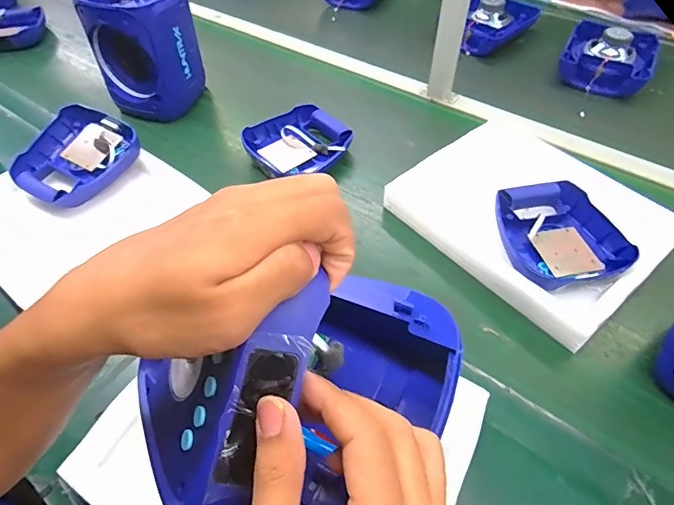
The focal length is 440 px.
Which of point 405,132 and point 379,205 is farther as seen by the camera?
point 405,132

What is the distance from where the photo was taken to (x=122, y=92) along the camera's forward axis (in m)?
0.880

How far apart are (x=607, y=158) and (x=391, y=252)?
0.459 meters

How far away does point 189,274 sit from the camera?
0.192 metres

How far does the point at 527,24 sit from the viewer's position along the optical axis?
1.068 meters

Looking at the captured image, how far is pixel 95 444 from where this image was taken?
46.1 centimetres

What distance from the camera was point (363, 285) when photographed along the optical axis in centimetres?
34.1

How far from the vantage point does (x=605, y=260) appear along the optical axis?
62.3cm

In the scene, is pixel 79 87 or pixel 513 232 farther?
pixel 79 87

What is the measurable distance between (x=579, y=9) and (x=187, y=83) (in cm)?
107.6

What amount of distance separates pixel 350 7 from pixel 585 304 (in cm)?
105.1

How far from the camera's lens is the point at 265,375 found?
21.5cm

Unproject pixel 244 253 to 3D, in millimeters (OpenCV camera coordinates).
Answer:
(-42, 0, 199)

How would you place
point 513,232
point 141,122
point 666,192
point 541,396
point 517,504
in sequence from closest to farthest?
point 517,504 → point 541,396 → point 513,232 → point 666,192 → point 141,122

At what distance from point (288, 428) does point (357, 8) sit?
130.5cm

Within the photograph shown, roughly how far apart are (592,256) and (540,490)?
1.083 ft

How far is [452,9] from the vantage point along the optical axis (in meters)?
0.792

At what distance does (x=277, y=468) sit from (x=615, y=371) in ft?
1.726

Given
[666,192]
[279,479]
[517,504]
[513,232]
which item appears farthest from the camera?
[666,192]

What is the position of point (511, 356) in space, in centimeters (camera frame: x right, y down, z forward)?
(22.6, 13.5, 57.0)

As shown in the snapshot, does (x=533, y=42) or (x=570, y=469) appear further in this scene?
(x=533, y=42)

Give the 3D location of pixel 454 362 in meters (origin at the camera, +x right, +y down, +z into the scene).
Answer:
(0.080, 0.075, 0.299)

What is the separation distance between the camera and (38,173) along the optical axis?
729 millimetres
